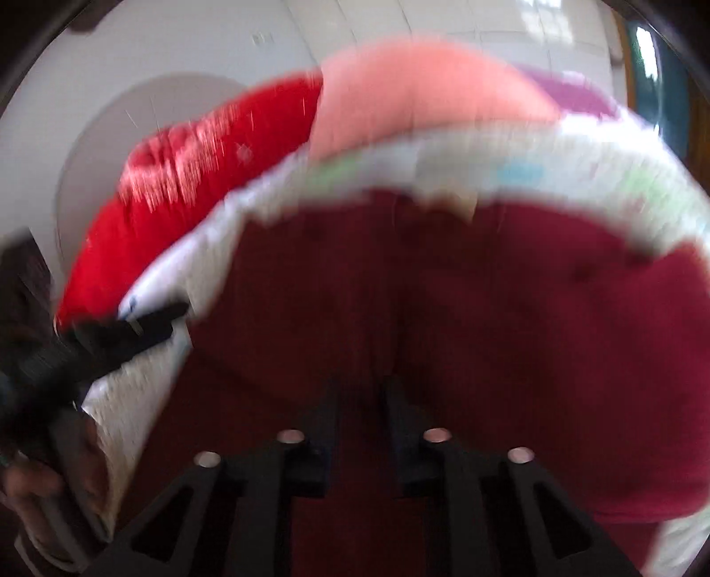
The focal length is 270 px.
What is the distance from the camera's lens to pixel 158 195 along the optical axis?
0.369m

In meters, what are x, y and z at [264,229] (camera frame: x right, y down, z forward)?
(-0.095, -0.088, 0.264)

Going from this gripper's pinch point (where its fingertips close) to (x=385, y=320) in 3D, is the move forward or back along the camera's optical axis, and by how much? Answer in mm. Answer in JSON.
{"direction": "forward", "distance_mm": 31}

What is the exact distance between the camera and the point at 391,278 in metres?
0.179

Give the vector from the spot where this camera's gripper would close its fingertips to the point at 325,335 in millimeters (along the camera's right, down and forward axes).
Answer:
(-20, -24, 37)

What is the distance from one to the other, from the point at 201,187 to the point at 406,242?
0.432 meters

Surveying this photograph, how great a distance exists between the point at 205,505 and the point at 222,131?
1.932ft

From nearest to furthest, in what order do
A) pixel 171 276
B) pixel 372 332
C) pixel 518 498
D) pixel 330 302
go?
pixel 518 498, pixel 372 332, pixel 330 302, pixel 171 276

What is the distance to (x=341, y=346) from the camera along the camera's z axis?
0.517ft

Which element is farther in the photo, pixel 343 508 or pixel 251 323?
pixel 251 323

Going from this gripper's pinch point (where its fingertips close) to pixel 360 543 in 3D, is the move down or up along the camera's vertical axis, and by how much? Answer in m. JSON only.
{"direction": "down", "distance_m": 0.063}

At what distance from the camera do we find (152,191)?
0.362 m

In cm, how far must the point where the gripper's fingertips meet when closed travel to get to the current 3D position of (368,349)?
2.9

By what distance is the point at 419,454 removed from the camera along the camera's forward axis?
72 mm

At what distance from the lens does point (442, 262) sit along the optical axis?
17.8 centimetres

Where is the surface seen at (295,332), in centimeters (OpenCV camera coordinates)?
(-4.0, 1.1, 17.6)

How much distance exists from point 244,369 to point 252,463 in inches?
4.62

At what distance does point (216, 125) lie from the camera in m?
0.404

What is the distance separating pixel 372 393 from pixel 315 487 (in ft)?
0.236

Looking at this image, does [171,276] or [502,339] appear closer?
[502,339]

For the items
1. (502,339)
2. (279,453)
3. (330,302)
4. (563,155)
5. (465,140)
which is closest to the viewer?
(279,453)

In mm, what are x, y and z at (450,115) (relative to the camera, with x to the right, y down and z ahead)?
(142, -300, 316)

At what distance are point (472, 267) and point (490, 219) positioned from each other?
0.056 metres

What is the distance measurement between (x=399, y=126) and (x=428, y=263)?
29.9 centimetres

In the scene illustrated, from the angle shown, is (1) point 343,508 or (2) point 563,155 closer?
(1) point 343,508

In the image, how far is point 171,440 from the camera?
0.530 feet

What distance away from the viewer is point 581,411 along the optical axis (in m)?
0.092
